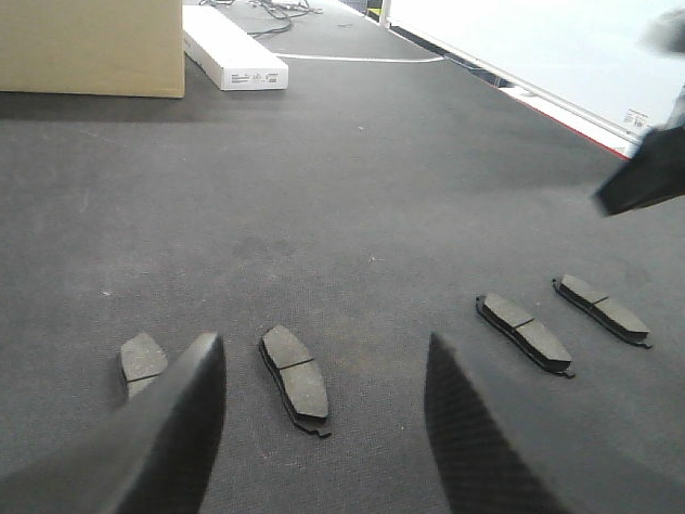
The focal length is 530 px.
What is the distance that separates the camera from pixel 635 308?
599 mm

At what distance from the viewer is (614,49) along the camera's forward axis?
1057mm

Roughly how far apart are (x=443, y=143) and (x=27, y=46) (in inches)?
27.81

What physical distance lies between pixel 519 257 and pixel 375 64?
890 millimetres

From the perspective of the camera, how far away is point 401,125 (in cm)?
100.4

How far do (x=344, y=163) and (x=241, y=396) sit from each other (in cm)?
47.8

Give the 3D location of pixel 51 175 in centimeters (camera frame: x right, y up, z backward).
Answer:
(-36.8, 10.4, -66.7)

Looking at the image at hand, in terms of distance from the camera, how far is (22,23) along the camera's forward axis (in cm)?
80.9

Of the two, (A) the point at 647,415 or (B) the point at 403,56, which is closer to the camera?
(A) the point at 647,415

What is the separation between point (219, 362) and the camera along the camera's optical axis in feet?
0.39

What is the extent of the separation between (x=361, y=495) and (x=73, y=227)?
0.42m

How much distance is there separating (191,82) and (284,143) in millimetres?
323

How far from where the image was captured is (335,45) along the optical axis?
150.7cm

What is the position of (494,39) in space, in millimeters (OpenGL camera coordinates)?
(392, 561, -1373)

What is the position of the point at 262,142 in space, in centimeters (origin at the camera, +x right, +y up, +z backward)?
(-12.8, 18.3, -84.5)

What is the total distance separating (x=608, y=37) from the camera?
1.06 metres

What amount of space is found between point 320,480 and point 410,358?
5.78 inches

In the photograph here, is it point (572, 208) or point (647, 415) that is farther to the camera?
point (572, 208)

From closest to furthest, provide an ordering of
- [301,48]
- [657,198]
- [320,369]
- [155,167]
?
[657,198] < [320,369] < [155,167] < [301,48]

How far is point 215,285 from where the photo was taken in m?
0.53

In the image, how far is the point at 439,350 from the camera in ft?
0.39

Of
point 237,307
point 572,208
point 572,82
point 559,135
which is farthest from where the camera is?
point 572,82

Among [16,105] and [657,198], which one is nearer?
[657,198]
